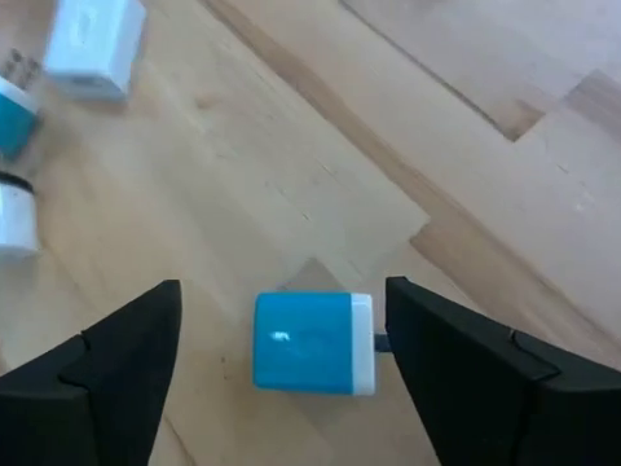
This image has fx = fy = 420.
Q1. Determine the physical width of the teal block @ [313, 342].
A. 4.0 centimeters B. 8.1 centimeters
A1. A.

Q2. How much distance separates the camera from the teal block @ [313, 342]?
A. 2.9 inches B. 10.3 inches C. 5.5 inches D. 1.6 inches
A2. C.

